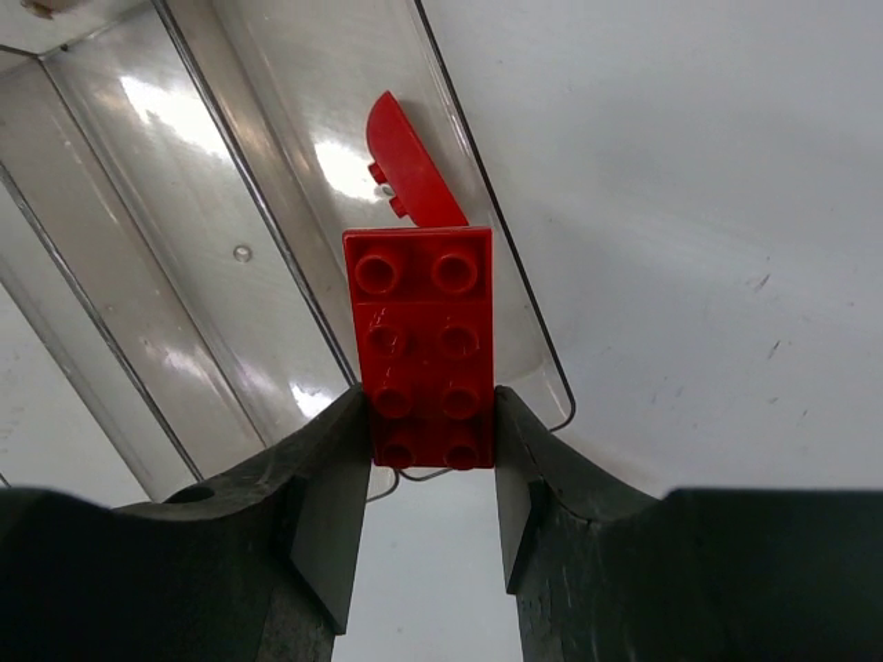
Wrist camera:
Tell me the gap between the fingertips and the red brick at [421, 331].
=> 2.6cm
